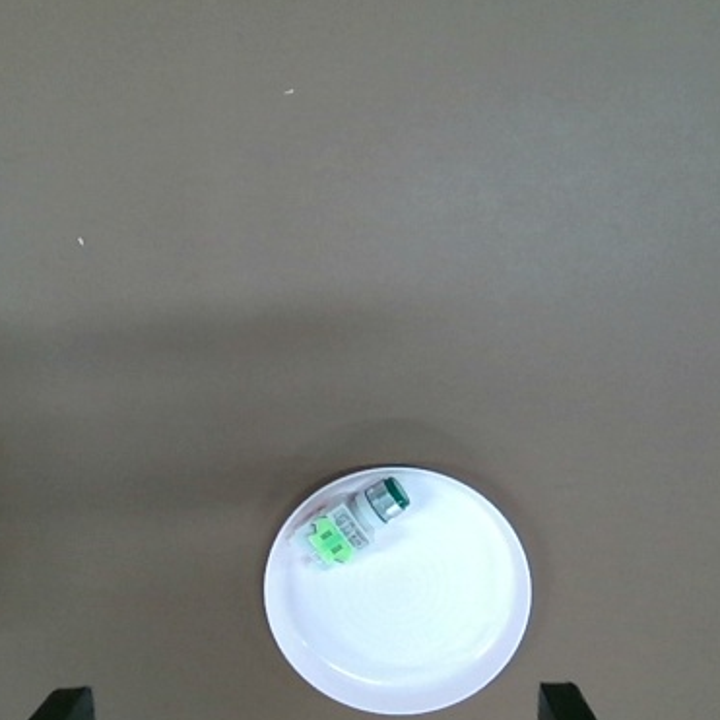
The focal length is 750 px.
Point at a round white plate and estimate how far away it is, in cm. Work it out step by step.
Location: (404, 627)
Endpoints: (264, 590), (530, 590)
Apparent span = 530 − 264 = 266 px
Actual span ≈ 18.5 cm
Distance from the camera = focal length × actual span ÷ apparent span = 750 × 18.5 ÷ 266 = 52.2 cm
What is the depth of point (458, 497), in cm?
51.4
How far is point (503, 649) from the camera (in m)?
0.53
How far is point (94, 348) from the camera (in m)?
0.51
